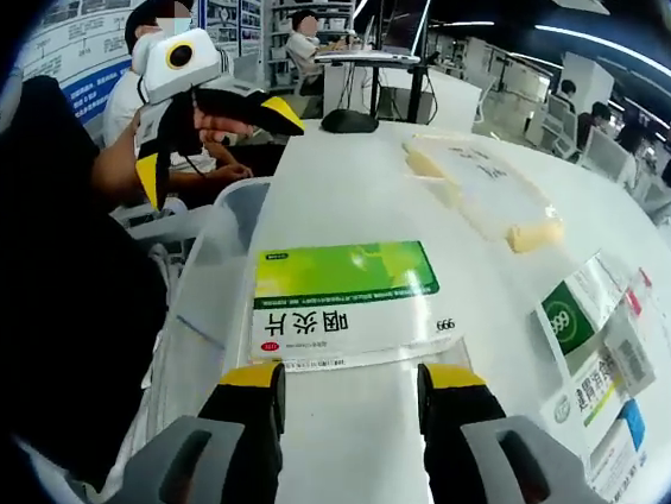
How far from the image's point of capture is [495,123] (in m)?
3.165

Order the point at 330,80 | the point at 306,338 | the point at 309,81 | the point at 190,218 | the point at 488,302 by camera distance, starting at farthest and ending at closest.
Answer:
the point at 309,81 > the point at 330,80 > the point at 190,218 > the point at 488,302 > the point at 306,338

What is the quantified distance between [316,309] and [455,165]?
0.890 feet

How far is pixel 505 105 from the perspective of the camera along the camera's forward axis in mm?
3296

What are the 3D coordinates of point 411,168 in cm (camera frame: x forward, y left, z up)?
(30.7, -9.9, 11.1)

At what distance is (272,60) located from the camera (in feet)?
9.620

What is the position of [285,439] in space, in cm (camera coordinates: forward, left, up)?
(11.0, 3.0, -10.4)

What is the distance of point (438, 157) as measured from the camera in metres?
0.306

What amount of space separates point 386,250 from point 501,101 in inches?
205.24

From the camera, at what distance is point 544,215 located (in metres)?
0.233

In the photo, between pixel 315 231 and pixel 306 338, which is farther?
pixel 315 231

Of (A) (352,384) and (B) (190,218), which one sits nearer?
(A) (352,384)

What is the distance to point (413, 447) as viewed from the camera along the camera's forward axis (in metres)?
0.104

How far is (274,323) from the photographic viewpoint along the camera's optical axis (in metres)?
0.130

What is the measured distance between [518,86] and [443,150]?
4.909 m

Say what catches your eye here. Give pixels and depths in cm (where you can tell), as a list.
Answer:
- clear plastic bin (200, 322)
- white table (359, 178): 28.4 cm
- yellow-edged pouch (492, 197): 24.9 cm

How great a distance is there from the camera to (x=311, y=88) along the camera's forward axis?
1751 mm

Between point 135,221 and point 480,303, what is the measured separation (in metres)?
0.759
